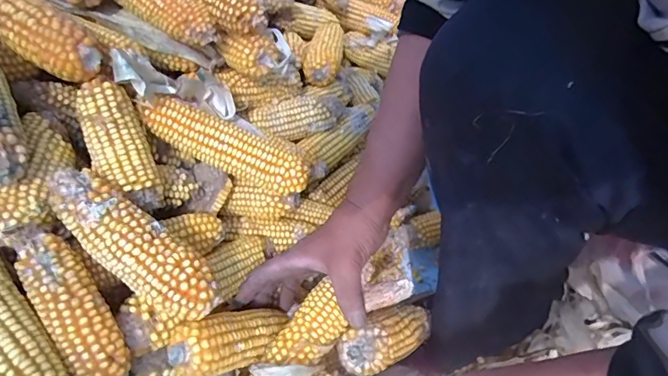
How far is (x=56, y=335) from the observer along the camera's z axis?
29.8 cm

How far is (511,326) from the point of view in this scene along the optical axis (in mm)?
494

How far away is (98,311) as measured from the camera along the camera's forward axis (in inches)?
12.27

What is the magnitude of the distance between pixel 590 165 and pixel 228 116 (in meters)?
0.333

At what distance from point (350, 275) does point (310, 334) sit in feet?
0.200

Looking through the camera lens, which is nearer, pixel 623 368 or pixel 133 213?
pixel 623 368

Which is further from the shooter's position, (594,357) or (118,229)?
(118,229)

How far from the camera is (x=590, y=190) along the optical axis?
26.9 centimetres

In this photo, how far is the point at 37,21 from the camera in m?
0.351

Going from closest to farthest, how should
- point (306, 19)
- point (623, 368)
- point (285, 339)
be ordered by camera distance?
point (623, 368) < point (285, 339) < point (306, 19)

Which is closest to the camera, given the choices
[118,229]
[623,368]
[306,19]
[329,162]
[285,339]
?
[623,368]

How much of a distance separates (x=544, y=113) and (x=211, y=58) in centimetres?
36.0

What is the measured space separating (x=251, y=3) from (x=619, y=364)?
41.4 cm

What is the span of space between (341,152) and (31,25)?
36.3cm

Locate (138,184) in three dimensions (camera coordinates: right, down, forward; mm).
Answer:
(-164, -2, 369)

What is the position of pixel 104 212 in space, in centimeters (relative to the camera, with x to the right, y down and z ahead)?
(-17.1, 1.9, 32.5)

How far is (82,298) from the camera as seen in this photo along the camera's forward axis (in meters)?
0.308

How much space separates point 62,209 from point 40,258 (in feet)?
0.130

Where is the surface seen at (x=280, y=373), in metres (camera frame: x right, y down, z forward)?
(-0.044, 0.151, 0.352)

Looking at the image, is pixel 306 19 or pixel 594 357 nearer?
pixel 594 357

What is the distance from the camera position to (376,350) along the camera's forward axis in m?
0.391

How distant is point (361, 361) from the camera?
1.263 feet

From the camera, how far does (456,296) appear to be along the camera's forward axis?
1.274 feet
